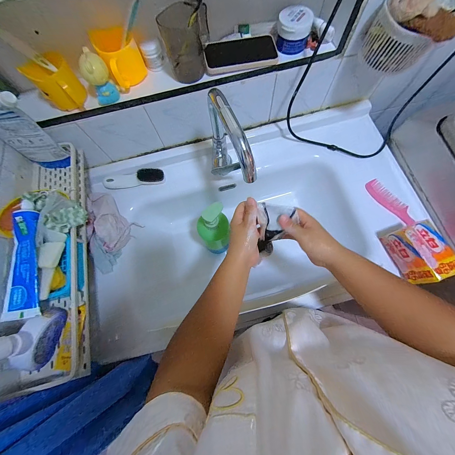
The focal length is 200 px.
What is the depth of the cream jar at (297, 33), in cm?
41.2
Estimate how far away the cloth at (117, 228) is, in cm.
50.7
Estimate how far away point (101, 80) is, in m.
0.36
